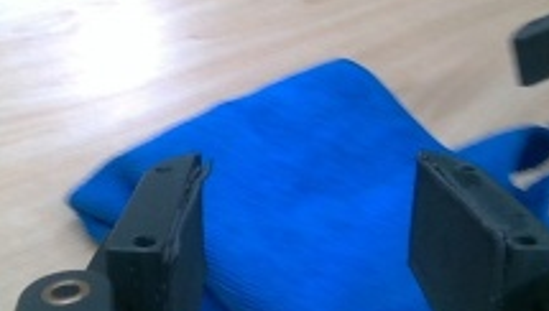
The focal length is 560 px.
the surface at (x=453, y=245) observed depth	87 mm
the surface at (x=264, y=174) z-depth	214 mm
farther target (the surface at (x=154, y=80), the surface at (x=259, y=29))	The surface at (x=259, y=29)
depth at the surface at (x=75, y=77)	261 mm
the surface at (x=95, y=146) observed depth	232 mm
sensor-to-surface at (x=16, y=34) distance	277 mm
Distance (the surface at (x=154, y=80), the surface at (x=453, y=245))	210 mm
